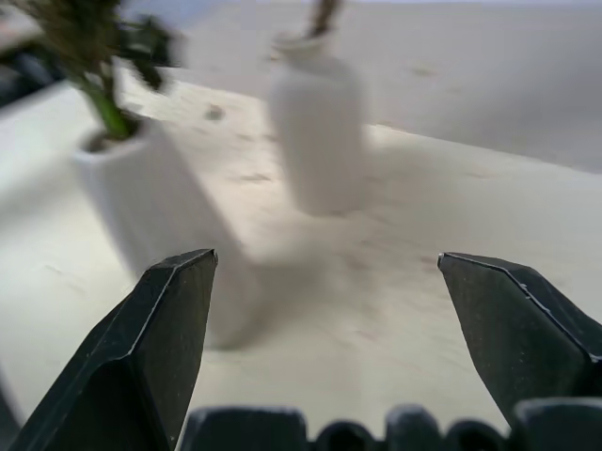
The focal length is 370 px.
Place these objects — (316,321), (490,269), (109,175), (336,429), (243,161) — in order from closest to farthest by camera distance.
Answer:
(336,429)
(490,269)
(109,175)
(316,321)
(243,161)

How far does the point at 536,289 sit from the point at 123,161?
15.9cm

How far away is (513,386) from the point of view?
0.073 meters

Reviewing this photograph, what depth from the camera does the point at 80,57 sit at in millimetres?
147

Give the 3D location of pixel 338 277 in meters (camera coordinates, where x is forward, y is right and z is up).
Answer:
(0.272, 0.029, -0.039)

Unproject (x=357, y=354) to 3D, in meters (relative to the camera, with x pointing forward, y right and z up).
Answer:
(0.227, 0.036, -0.080)

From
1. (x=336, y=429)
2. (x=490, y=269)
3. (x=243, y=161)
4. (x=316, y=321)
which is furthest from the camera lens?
(x=243, y=161)

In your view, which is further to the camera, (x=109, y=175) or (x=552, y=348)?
(x=109, y=175)

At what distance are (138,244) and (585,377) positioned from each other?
0.181 meters

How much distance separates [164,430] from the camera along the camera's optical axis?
63 millimetres

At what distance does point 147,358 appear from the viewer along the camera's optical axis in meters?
0.061

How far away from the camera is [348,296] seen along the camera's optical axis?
259 millimetres

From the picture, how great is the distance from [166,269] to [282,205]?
0.262 metres

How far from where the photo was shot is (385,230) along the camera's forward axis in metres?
0.296

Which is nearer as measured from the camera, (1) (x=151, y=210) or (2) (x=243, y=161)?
(1) (x=151, y=210)

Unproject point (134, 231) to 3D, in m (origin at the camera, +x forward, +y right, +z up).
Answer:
(0.183, -0.080, -0.004)

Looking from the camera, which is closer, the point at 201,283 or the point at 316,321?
the point at 201,283

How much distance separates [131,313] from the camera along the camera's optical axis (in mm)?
65

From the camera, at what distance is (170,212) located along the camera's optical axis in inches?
7.23

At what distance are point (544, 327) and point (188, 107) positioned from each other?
20.80 inches

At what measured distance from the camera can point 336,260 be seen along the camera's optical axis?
283 millimetres

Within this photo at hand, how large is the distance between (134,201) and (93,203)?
0.022 m
